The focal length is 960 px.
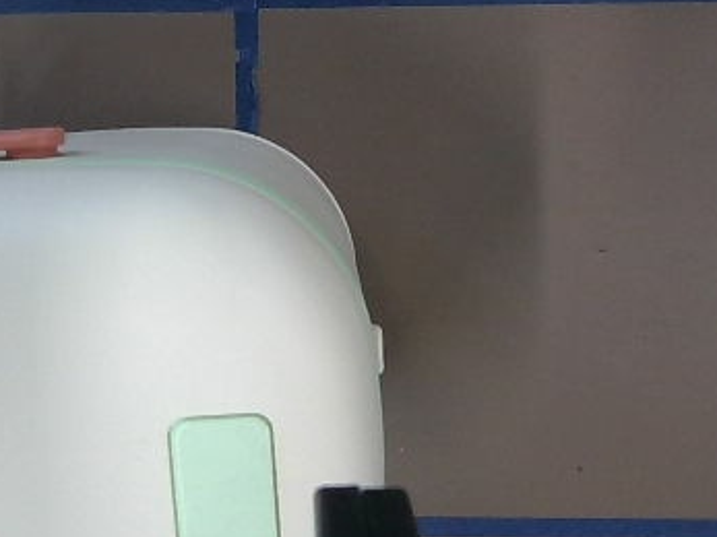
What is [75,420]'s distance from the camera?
228mm

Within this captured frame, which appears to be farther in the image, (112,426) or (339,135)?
(339,135)

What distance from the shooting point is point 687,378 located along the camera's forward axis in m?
0.429

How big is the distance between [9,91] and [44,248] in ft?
0.662

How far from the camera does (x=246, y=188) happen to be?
24.5 centimetres

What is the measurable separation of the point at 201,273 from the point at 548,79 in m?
0.219

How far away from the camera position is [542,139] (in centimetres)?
40.2

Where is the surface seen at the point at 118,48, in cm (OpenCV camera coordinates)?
(-10.0, -9.2, 39.1)

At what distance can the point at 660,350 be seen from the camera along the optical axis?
425 millimetres

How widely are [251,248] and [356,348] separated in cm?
3.8

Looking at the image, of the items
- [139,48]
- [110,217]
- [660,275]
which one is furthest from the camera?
[660,275]

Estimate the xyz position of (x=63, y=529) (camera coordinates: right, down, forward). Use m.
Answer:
(-0.072, 0.064, 0.235)

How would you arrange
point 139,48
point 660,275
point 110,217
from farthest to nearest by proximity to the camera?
point 660,275 → point 139,48 → point 110,217

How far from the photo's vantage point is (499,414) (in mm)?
432

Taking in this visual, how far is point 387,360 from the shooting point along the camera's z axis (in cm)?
42.5

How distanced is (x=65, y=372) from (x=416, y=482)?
0.244 m

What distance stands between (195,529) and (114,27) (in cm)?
23.2

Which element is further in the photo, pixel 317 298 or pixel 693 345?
pixel 693 345

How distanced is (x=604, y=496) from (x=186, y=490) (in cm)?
26.0

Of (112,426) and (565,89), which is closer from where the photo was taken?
(112,426)

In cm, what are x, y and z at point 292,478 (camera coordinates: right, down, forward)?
(-1.6, 5.1, 23.8)

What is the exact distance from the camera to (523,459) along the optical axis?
0.437 meters

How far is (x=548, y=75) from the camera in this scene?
0.396 m
